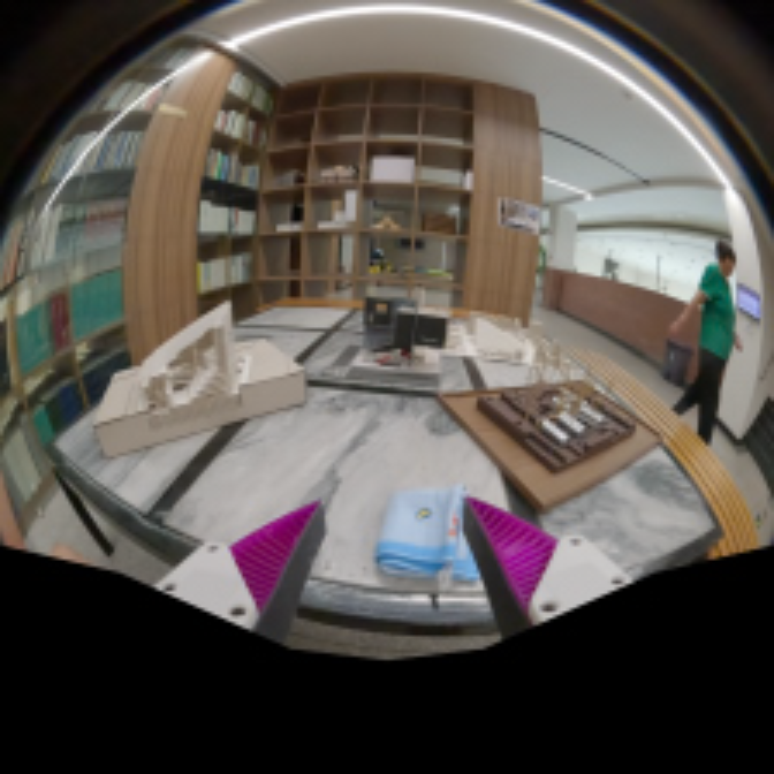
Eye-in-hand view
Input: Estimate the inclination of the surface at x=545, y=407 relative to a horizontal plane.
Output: approximately 1 degree
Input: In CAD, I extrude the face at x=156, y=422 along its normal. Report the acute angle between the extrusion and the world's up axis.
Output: approximately 90 degrees
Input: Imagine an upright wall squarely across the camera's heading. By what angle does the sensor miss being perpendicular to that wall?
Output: approximately 65 degrees
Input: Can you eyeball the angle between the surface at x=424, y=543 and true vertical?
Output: approximately 79 degrees
